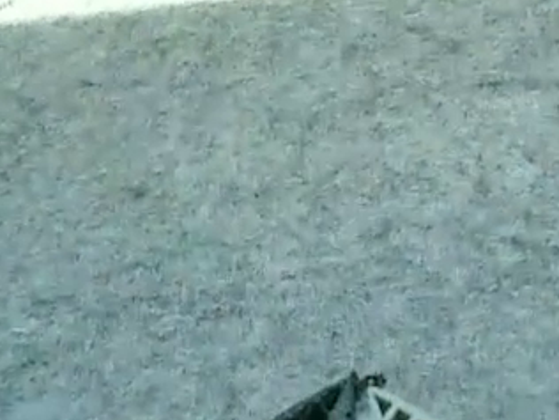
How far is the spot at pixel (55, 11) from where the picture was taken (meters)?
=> It's about 0.31 m away.
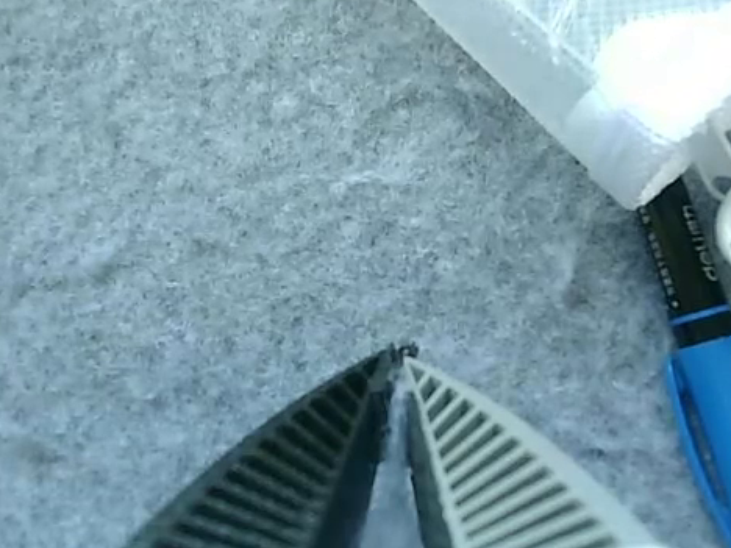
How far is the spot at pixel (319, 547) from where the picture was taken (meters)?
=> It's about 0.09 m away.
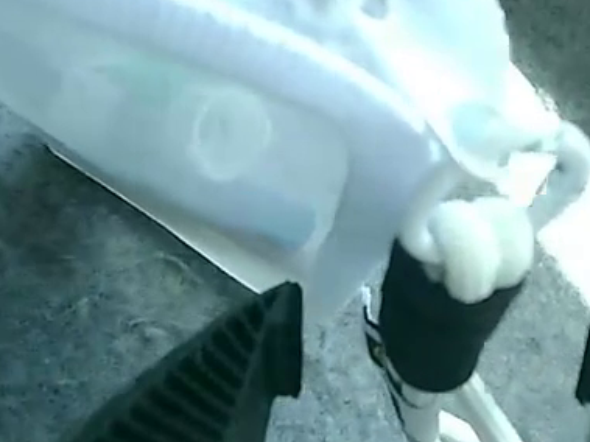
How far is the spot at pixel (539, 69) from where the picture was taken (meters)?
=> It's about 0.36 m away.
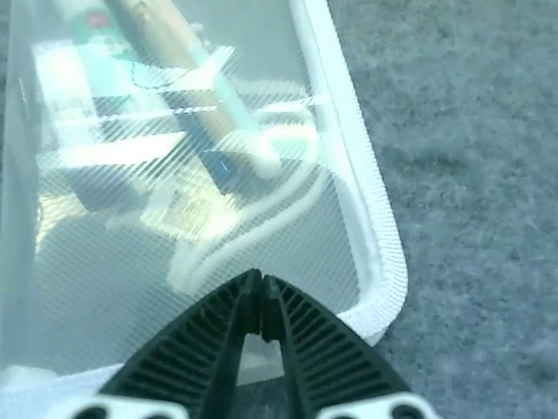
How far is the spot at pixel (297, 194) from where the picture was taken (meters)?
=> It's about 0.15 m away.
